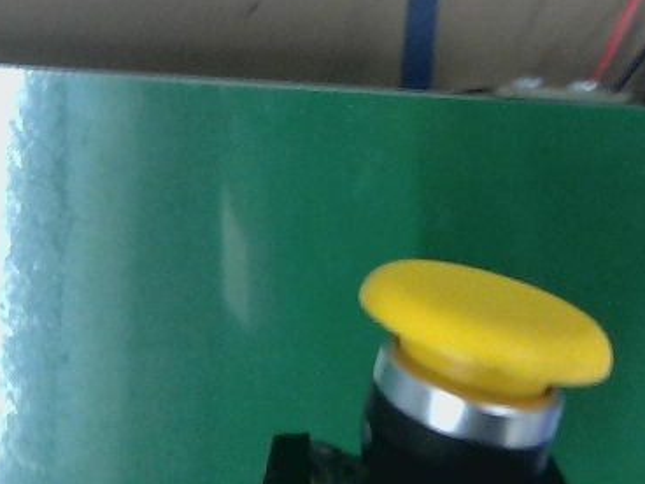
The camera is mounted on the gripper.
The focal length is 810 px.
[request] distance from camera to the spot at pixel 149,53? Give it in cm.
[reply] about 26.6 centimeters
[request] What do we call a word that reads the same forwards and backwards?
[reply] A word like that is called a palindrome.
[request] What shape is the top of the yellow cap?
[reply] Round
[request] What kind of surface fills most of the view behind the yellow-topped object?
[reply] A smooth green panel
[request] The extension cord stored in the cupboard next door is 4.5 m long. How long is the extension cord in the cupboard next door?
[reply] The extension cord is 4.5 m long.
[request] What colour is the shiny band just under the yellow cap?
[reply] The band is silver.
